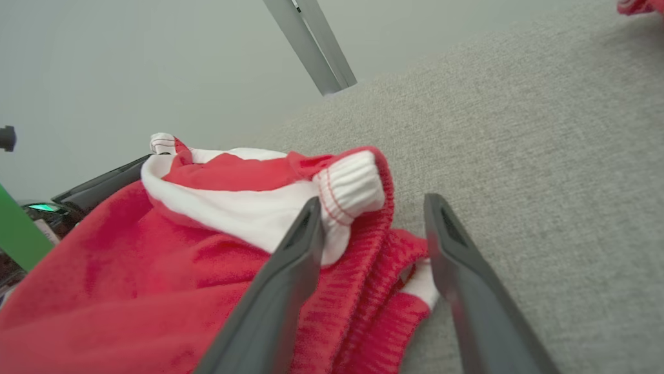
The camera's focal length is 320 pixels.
If you stretched a string from the point at column 416, row 29 straight to the point at column 420, row 150, how long would it be? Use centimeters.
=> 41.0cm.
At what distance from the camera does the point at column 329, row 328 appear? Use centimeters.
=> 9.0cm.
the point at column 420, row 150 vs the point at column 626, row 211, which is further away
=> The point at column 420, row 150.
